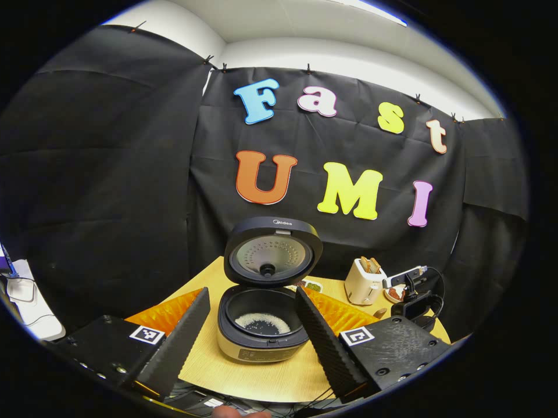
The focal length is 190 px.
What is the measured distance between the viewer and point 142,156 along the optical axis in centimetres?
60.7

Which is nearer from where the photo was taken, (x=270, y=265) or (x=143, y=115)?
(x=270, y=265)

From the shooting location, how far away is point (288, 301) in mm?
452

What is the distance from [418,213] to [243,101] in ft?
4.039

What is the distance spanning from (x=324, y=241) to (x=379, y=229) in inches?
12.94

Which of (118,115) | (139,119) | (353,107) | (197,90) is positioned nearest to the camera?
(118,115)

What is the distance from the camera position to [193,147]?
87.3 cm

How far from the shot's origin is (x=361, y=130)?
867mm

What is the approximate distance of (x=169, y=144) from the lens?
72.4cm

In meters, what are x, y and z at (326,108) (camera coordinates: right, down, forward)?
(0.280, -0.624, 0.864)

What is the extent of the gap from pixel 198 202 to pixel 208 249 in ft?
1.013

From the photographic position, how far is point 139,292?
25.89 inches

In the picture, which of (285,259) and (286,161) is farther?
(286,161)

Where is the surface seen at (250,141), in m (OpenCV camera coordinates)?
(-0.141, -0.402, 0.911)

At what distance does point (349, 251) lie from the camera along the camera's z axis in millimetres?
939

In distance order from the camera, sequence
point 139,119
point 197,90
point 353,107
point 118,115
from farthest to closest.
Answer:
1. point 353,107
2. point 197,90
3. point 139,119
4. point 118,115

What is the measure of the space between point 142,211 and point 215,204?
382 millimetres

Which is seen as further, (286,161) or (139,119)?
(286,161)

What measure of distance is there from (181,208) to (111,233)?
1.380 feet

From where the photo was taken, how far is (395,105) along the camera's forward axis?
2.642 ft

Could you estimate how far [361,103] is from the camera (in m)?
0.835

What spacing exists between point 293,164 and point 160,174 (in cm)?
66.1

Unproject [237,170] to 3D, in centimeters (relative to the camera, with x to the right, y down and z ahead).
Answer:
(-21.3, -22.6, 93.1)
